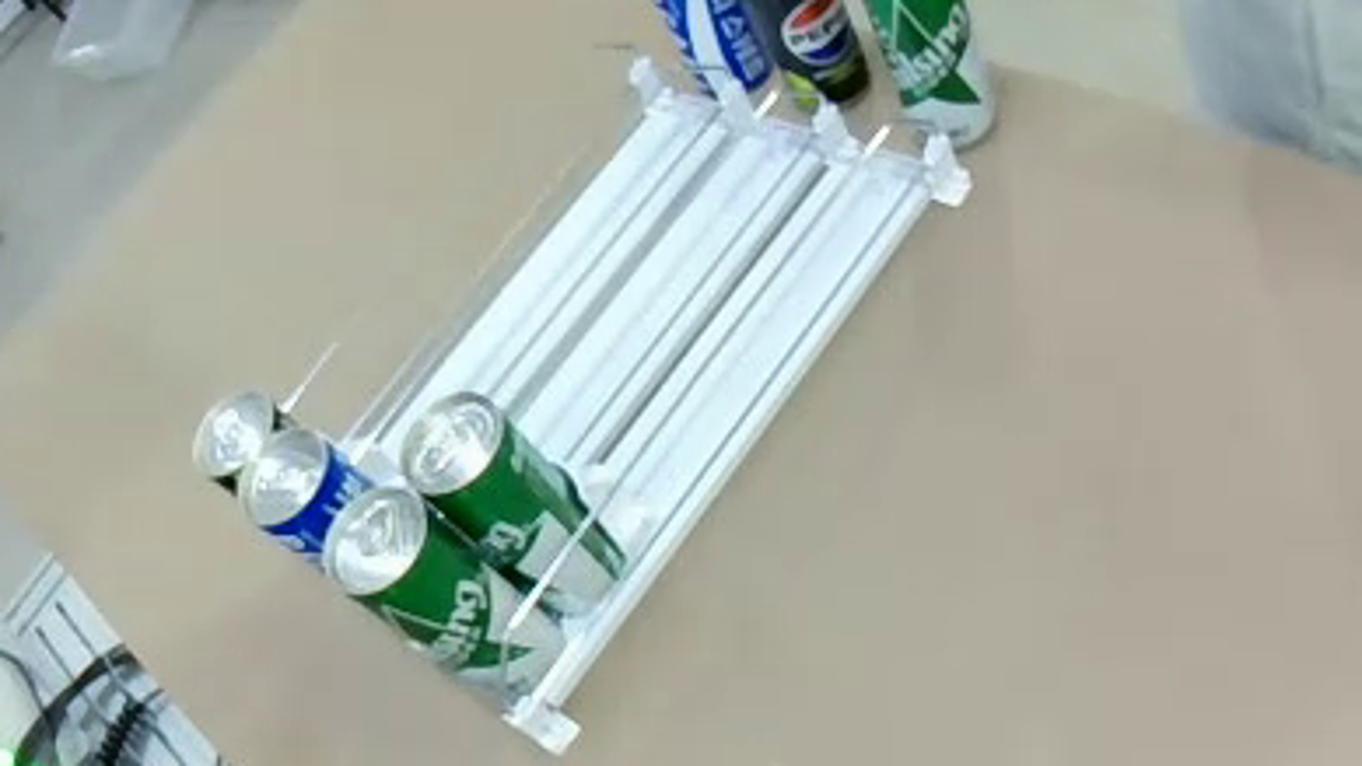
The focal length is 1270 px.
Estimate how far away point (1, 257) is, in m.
3.14
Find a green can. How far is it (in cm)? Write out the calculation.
Location: (467, 456)
Opposite edges: (478, 541), (555, 464)
Size in pixels = √((555 − 478)² + (541 − 464)²) = 109 px
Physical size ≈ 4.9 cm
Distance = focal length × physical size / size in pixels = 1270 × 4.9 / 109 = 57.1 cm
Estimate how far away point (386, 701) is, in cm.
66.7
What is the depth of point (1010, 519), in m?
0.57
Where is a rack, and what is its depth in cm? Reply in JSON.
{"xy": [670, 309], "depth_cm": 71.4}
